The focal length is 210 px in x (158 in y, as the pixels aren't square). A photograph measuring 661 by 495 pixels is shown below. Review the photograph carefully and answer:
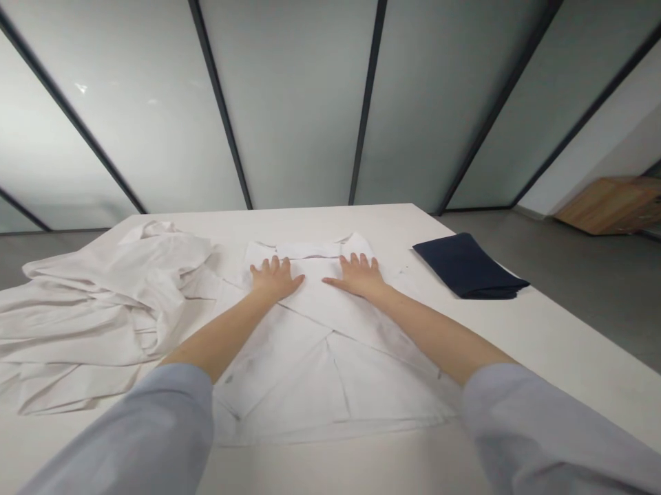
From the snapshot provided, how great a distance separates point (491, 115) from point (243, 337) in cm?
240.9

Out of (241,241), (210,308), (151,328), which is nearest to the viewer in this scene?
(151,328)

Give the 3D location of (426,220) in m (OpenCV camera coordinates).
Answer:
(0.349, -0.133, 0.836)

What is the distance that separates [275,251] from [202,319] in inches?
11.46

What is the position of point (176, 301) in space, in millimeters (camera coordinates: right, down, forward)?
(-296, 139, 383)

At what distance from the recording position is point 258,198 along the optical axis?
6.650 feet

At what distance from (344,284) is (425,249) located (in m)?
0.294

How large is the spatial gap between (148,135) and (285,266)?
1.914 metres

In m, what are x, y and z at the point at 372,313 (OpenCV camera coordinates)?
(0.083, 0.178, 0.443)

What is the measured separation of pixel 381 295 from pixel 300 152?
1.769m

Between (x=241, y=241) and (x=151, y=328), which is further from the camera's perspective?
(x=241, y=241)

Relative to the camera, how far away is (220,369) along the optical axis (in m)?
0.286

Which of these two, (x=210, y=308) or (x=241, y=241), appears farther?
(x=241, y=241)

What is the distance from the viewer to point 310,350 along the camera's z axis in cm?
36.0

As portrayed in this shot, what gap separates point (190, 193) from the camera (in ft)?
6.022

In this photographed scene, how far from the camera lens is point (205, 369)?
0.268 meters

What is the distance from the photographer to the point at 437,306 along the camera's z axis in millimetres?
481

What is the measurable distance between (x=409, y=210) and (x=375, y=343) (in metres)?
0.706

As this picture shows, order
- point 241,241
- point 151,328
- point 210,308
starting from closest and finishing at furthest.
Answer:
point 151,328
point 210,308
point 241,241

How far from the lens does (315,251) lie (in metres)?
0.628

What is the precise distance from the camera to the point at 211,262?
0.561m

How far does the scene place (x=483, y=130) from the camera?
5.932ft

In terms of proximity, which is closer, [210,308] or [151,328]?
[151,328]
